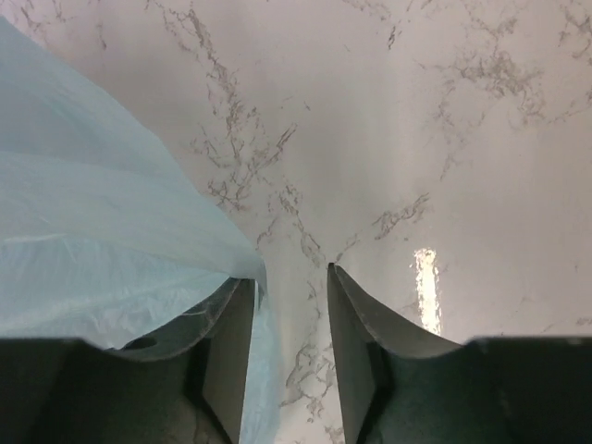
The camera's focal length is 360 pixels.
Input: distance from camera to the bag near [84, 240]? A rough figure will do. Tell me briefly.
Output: The bag near [84, 240] lies at roughly 24 cm from the camera.
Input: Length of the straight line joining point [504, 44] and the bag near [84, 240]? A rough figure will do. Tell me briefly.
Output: Straight-line distance, point [504, 44] to the bag near [84, 240]: 28 cm.
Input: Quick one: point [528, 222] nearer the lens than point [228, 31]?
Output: yes
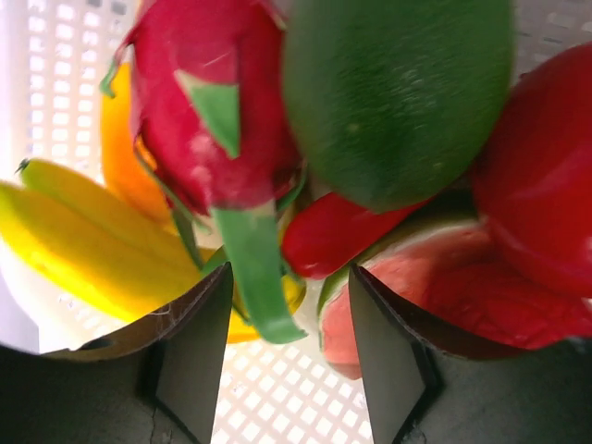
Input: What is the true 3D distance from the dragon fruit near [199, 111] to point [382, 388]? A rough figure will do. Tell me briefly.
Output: Between the dragon fruit near [199, 111] and point [382, 388], the distance is 11 cm.
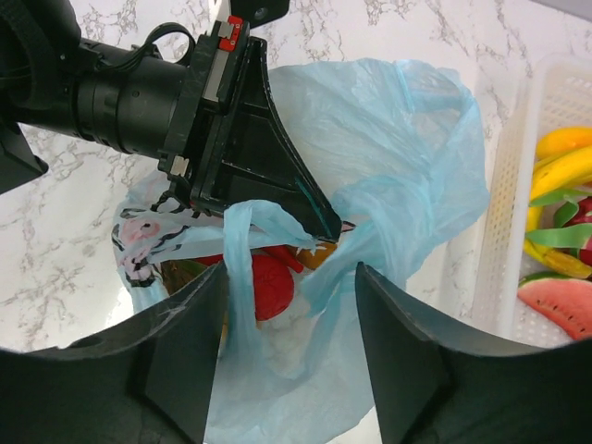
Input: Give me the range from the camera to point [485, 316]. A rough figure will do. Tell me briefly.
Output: Relative to the camera, point [485, 316] sits at a depth of 38 cm.
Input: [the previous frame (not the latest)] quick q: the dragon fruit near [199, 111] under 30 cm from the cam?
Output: yes
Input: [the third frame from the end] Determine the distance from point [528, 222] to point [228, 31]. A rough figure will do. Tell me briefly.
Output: The estimated distance from point [228, 31] to point [528, 222] is 22 cm.
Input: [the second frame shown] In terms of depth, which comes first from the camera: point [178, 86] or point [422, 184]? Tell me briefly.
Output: Out of point [178, 86] and point [422, 184], closest to the camera is point [422, 184].
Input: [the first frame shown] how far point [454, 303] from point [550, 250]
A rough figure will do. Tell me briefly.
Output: The estimated distance from point [550, 250] to point [454, 303] is 6 cm.
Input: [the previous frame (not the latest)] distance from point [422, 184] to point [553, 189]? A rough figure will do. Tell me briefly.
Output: Going straight from point [422, 184] to point [553, 189] covers 3 cm.
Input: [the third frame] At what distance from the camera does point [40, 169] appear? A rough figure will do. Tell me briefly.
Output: The camera is separated from point [40, 169] by 21 cm.
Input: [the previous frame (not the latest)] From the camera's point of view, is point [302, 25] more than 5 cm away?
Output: yes
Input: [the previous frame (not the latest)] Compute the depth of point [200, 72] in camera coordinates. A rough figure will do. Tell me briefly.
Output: The camera sees point [200, 72] at a depth of 14 cm.
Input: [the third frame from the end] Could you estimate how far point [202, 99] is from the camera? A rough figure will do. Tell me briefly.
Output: Relative to the camera, point [202, 99] sits at a depth of 25 cm.
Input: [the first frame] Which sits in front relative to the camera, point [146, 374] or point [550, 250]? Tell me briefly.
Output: In the depth comparison of point [146, 374] and point [550, 250], the closer one is point [146, 374].
